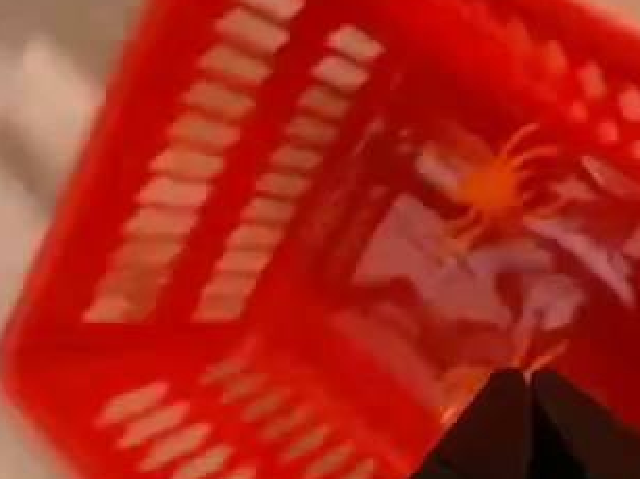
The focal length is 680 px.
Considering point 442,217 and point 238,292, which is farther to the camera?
point 238,292

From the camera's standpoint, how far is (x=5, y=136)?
0.239 m

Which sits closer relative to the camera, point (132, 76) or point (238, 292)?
point (132, 76)

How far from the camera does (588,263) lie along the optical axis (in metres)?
0.132

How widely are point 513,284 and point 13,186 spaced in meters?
0.168

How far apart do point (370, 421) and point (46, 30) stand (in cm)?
15.5

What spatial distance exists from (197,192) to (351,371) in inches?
2.14

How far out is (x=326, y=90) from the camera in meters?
0.153

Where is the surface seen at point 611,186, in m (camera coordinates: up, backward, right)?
(0.011, -0.129, 0.059)

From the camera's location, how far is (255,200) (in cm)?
16.0

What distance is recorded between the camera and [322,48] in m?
0.147

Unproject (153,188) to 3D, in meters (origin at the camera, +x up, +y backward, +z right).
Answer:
(0.010, -0.144, -0.032)

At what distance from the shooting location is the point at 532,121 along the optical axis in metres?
0.137

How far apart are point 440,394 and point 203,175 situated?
0.230ft

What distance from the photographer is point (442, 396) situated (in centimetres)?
15.0

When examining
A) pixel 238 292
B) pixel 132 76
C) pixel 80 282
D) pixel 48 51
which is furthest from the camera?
pixel 48 51

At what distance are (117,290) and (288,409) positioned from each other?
4.7 centimetres

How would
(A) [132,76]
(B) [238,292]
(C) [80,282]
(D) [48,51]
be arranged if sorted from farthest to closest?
(D) [48,51], (B) [238,292], (C) [80,282], (A) [132,76]

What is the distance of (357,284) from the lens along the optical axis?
16.3cm

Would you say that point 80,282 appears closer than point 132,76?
No

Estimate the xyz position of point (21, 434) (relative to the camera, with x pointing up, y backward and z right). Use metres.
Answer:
(-0.063, -0.236, -0.093)

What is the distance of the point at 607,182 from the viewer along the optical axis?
0.129 metres

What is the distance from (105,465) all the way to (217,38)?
8.5 cm
